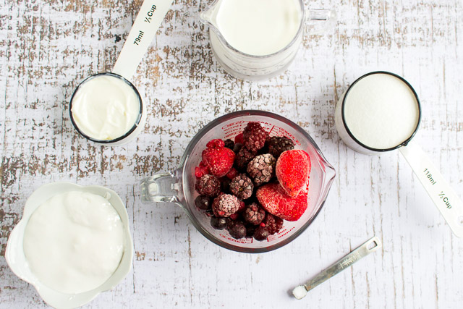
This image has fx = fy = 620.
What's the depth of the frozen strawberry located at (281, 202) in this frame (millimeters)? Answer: Estimated at 481 millimeters.
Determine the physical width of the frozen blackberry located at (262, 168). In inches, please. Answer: About 0.8 inches.
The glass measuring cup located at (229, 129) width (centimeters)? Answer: I'd say 11.4 centimeters.
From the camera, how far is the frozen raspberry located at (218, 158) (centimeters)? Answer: Roughly 48.2 centimeters.
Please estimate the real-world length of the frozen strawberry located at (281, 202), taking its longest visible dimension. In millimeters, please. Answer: Roughly 40 millimeters.
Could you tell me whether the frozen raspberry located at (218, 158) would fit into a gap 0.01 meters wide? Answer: no
